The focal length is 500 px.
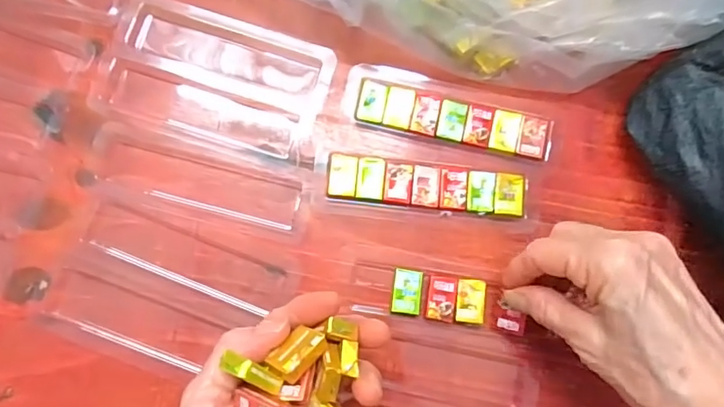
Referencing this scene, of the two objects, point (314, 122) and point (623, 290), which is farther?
point (314, 122)

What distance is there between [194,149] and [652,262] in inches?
10.16

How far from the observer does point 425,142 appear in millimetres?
316

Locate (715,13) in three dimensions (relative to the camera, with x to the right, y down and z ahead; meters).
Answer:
(0.187, -0.100, 0.275)

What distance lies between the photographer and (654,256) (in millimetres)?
224

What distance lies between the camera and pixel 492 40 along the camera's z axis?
31.4cm

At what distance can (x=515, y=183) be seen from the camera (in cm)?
31.0

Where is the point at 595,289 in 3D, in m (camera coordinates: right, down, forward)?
(0.104, 0.039, 0.227)

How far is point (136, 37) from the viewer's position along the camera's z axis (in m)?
0.318

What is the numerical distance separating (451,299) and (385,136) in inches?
4.32

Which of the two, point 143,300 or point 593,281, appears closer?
point 593,281

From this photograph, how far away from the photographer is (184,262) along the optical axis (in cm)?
30.0

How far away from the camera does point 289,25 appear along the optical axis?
339 mm

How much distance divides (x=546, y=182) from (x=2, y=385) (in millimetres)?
349

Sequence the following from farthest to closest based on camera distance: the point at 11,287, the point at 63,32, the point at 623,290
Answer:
the point at 63,32, the point at 11,287, the point at 623,290

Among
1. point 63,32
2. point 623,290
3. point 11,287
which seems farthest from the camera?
point 63,32

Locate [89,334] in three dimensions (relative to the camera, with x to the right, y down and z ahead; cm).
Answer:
(-16.3, 7.8, 28.7)

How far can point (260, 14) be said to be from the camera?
13.34 inches

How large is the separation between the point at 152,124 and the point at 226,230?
85 mm

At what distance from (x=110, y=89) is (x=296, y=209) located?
14.4 cm

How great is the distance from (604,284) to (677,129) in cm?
12.6

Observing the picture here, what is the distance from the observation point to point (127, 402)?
0.921 feet

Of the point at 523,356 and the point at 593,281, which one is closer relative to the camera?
the point at 593,281
